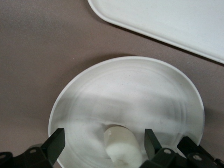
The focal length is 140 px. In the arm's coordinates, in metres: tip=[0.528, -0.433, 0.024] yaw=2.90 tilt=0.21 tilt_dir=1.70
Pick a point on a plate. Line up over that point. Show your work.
Plate: at (167, 91)
Spot straight below the gripper: (104, 123)
Error right in the image ≈ 0.086 m
Error up in the image ≈ 0.046 m
Image right, in the arm's axes = (cos(yaw), sin(yaw)) = (cos(2.90), sin(2.90)) = (-0.971, 0.239)
Image up, in the arm's axes = (-sin(yaw), cos(yaw)) = (-0.239, -0.971)
Move = error right * image right + error up * image up = 0.086 * (-0.971, 0.239) + 0.046 * (-0.239, -0.971) = (-0.095, -0.024) m
Goal = tip + move = (0.528, -0.433) + (-0.095, -0.024) = (0.433, -0.457) m
Length of the move = sqrt((-0.095)^2 + (-0.024)^2) = 0.098 m
Lined up before the move (within 0.02 m)? 0.098 >= 0.02, so no
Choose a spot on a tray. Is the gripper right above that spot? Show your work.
Tray: at (165, 20)
Spot straight below the gripper: (104, 123)
Error right in the image ≈ 0.073 m
Error up in the image ≈ 0.132 m
Image right, in the arm's axes = (cos(yaw), sin(yaw)) = (cos(2.90), sin(2.90)) = (-0.971, 0.239)
Image up, in the arm's axes = (-sin(yaw), cos(yaw)) = (-0.239, -0.971)
Move = error right * image right + error up * image up = 0.073 * (-0.971, 0.239) + 0.132 * (-0.239, -0.971) = (-0.102, -0.111) m
Goal = tip + move = (0.528, -0.433) + (-0.102, -0.111) = (0.426, -0.544) m
Length of the move = sqrt((-0.102)^2 + (-0.111)^2) = 0.151 m
Lined up (within 0.02 m)? 0.151 >= 0.02, so no
